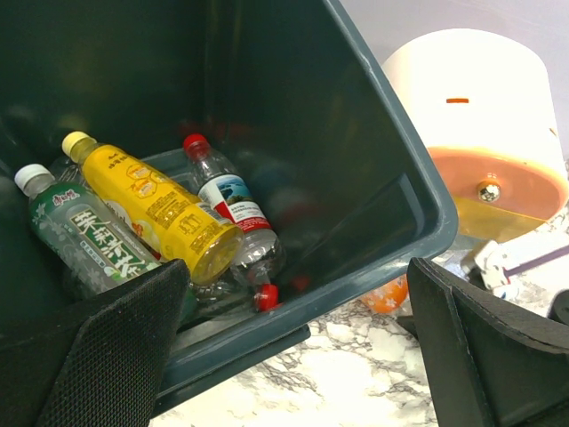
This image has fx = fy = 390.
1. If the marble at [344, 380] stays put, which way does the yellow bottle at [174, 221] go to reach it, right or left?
right
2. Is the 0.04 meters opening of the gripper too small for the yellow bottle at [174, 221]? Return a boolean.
true
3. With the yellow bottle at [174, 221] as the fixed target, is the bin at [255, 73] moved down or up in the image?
down
